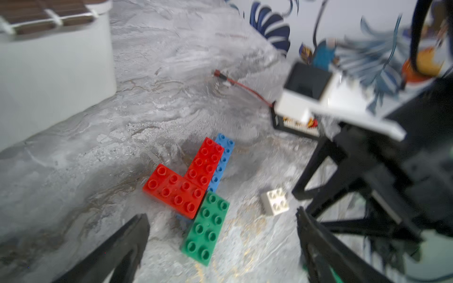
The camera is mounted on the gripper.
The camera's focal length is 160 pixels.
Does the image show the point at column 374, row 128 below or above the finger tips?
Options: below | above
above
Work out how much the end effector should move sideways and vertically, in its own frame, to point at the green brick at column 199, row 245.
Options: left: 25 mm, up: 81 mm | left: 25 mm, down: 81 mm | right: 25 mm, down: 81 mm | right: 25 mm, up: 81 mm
left: 25 mm, down: 81 mm
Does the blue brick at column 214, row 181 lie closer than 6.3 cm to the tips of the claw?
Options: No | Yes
No
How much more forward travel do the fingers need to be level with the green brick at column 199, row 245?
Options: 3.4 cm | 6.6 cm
3.4 cm
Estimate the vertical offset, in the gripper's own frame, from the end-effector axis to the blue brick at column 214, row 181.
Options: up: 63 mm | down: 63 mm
down: 63 mm
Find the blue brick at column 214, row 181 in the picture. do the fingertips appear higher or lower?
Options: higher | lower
lower
